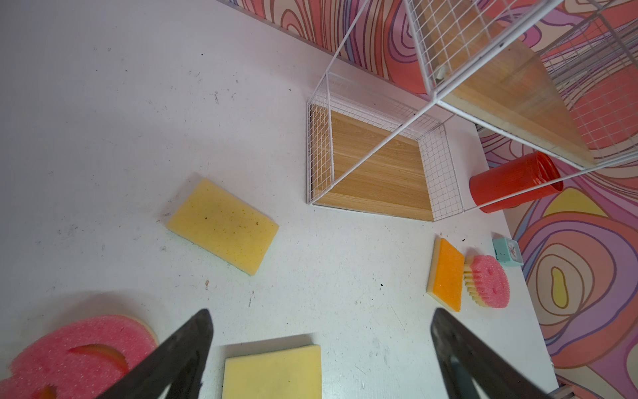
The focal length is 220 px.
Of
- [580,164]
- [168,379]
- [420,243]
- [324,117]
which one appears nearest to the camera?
[168,379]

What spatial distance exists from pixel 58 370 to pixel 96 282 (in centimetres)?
7.2

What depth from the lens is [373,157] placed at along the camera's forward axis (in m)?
0.46

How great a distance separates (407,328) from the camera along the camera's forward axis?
1.237 ft

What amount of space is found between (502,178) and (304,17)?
0.59 meters

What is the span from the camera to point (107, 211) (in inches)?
9.72

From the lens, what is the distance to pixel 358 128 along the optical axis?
46.1 centimetres

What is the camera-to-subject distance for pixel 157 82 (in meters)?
0.32

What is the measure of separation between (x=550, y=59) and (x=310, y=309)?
86.5 centimetres

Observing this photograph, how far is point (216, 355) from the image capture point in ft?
0.82

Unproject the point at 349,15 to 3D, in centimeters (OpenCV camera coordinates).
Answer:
(6.5, -37.4, 49.1)

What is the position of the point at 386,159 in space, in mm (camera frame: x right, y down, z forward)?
(141, -73, 472)

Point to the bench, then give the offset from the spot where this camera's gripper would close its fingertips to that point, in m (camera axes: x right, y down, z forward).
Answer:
(103, 103), offset (-0.272, -0.159, 0.183)

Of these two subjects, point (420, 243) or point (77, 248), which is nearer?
point (77, 248)

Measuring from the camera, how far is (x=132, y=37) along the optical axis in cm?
32.2

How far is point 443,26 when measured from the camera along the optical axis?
17.8 centimetres

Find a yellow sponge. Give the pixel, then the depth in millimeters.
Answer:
(223, 224), 277 millimeters

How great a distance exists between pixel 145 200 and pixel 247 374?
221 millimetres
